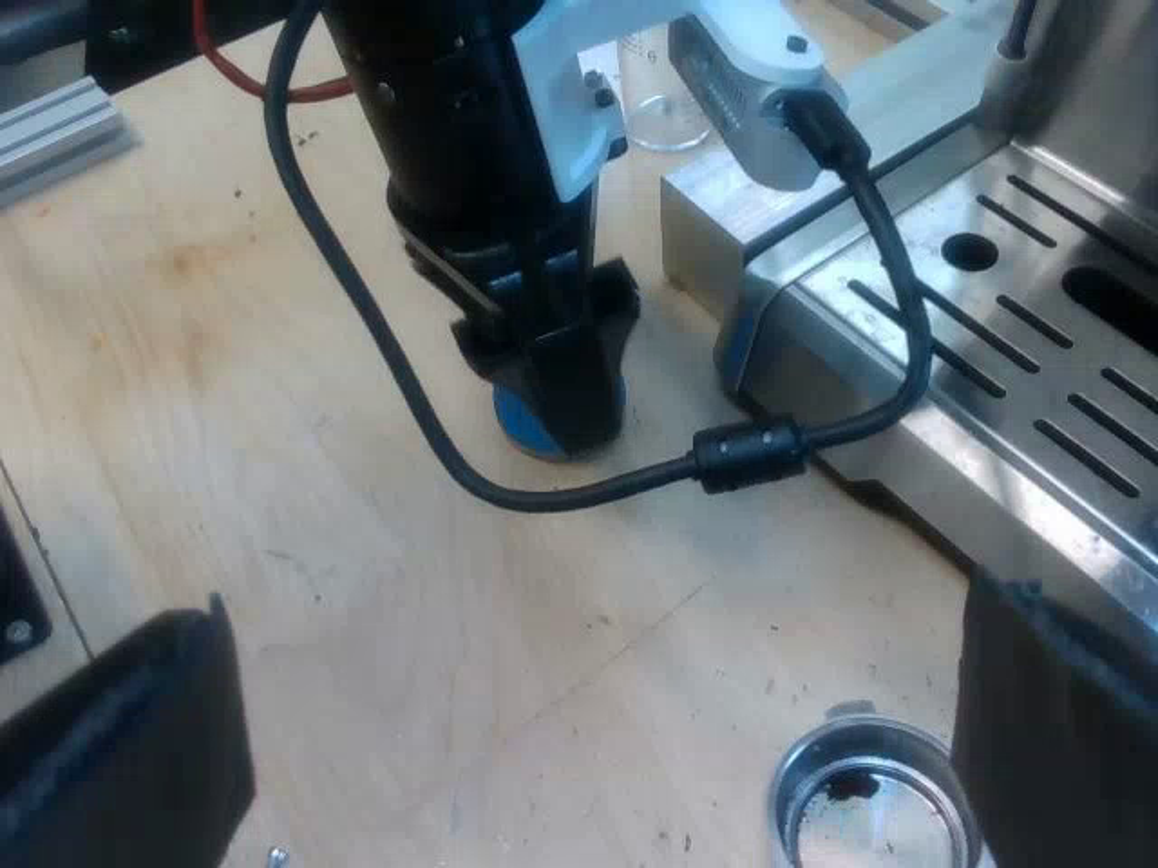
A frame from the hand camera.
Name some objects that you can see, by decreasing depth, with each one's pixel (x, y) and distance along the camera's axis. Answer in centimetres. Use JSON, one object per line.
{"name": "silver espresso machine", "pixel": [1015, 145], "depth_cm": 41.4}
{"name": "small metal screw", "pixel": [17, 632], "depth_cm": 38.7}

